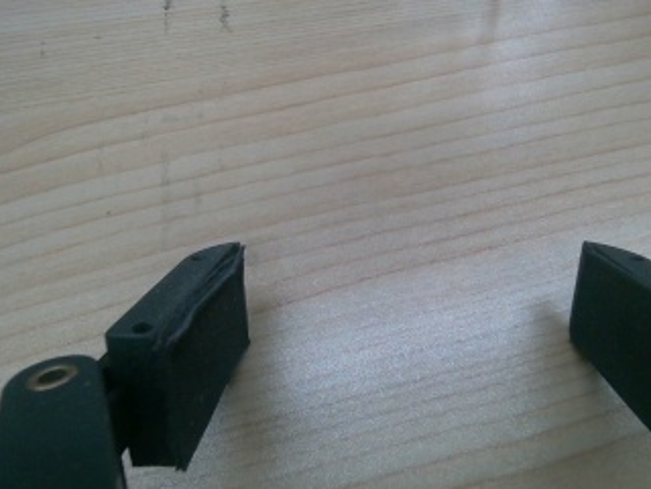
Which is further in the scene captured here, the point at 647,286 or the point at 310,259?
the point at 310,259

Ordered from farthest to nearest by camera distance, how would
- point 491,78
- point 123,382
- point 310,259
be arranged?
point 491,78
point 310,259
point 123,382

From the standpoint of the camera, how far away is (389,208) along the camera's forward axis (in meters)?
0.122

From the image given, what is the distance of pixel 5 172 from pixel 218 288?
0.326 feet

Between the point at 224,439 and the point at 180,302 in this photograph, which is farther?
the point at 224,439

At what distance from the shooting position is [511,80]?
0.467 feet

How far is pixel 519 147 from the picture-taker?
129 mm

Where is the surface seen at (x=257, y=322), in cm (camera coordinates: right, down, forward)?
(-1.6, 1.9, 11.0)

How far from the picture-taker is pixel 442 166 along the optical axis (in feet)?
0.419

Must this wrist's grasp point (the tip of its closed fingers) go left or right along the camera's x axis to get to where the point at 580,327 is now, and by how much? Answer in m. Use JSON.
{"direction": "right", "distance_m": 0.039}

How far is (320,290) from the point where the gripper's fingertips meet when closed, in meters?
0.021

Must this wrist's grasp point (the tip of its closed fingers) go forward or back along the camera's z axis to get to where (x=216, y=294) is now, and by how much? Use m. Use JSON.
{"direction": "back", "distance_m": 0.032}

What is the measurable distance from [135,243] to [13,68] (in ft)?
0.296

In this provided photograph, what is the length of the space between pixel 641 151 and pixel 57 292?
16.9 cm

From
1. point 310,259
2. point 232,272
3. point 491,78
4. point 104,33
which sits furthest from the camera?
point 104,33

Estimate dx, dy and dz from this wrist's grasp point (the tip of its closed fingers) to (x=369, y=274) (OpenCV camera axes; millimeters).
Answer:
(-8, 0, 1)

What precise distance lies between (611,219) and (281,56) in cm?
11.7

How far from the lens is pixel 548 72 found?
0.470 ft

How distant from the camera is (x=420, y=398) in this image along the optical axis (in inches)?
3.88

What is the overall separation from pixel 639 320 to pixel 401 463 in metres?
0.055

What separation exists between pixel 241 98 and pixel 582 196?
0.357 feet

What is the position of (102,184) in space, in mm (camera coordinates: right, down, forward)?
(-64, -17, 133)

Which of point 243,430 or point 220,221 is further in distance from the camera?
point 220,221

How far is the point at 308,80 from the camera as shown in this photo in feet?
0.483

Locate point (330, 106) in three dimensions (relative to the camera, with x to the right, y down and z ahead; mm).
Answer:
(2, -44, 141)

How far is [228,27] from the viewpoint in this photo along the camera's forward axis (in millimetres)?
163

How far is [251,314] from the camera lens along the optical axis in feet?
0.365
